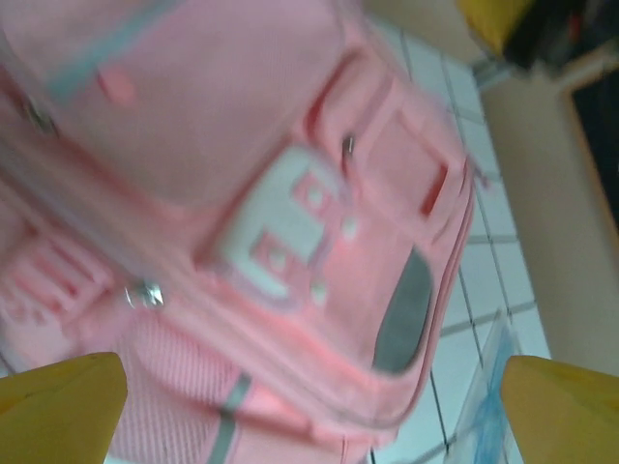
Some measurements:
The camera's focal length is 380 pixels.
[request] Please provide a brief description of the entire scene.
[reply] A large pink backpack with zips, a mesh pocket and a pale decorative patch fills much of the view, resting on a white tiled surface. Two yellowish gripper fingers appear at the lower left and right edges. A clear and blue item lies on the tiles at the lower right, and a blurry yellow and dark object is visible near the top right corner.
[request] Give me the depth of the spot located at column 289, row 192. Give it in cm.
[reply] From the viewpoint of this photo, the spot located at column 289, row 192 is 23.5 cm away.
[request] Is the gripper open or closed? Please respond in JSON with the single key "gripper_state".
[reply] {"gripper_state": "open"}
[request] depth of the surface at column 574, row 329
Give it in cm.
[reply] The camera is separated from the surface at column 574, row 329 by 57.6 cm.
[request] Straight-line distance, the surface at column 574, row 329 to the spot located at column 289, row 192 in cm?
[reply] In the real scene, the surface at column 574, row 329 and the spot located at column 289, row 192 are separated by 56.4 cm, point to point.
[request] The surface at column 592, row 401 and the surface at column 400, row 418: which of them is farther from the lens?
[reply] Depth comparison of the surface at column 592, row 401 and the surface at column 400, row 418: the farther is the surface at column 400, row 418.
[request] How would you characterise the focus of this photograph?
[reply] The photograph is noticeably blurred, with soft edges throughout.
